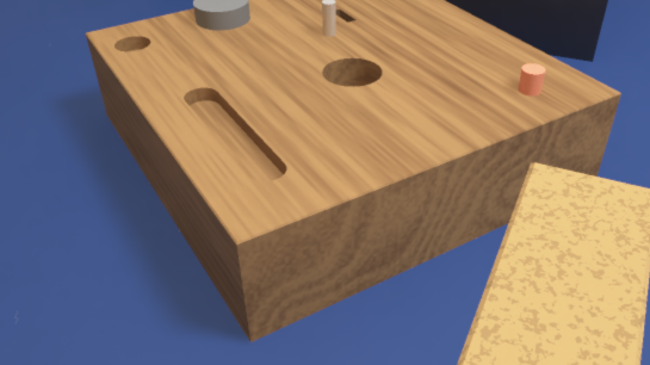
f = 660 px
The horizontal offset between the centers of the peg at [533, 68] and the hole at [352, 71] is 7 centimeters.
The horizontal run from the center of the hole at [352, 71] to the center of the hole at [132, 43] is 9 centimeters.
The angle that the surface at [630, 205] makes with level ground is 0°.
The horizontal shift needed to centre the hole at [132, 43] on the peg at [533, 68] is 16 centimeters.
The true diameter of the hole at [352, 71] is 2 centimeters.
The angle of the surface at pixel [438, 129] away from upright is 90°.
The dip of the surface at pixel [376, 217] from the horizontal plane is 90°.
